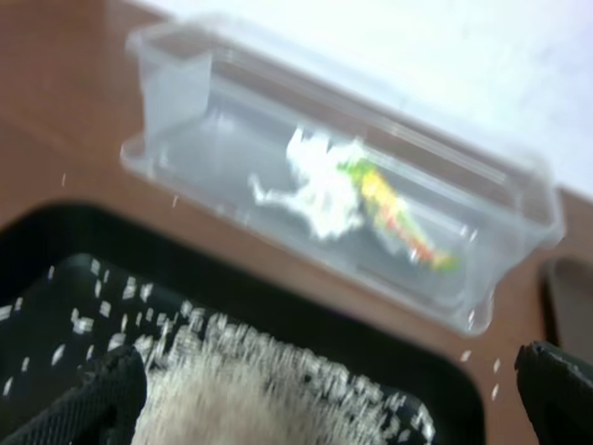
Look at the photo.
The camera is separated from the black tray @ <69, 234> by 0.239 m.
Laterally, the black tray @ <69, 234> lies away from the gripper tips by 0.155 m to the left.
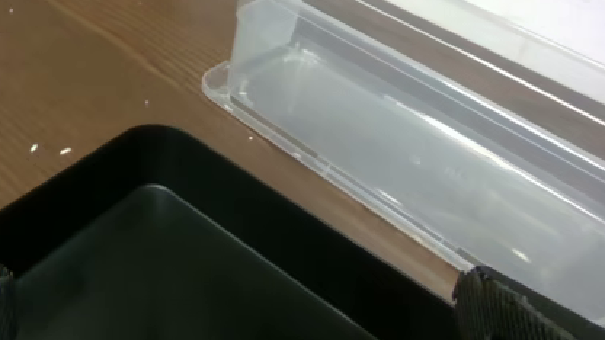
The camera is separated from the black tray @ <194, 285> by 0.239 m.
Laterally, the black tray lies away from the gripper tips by 0.021 m to the left.
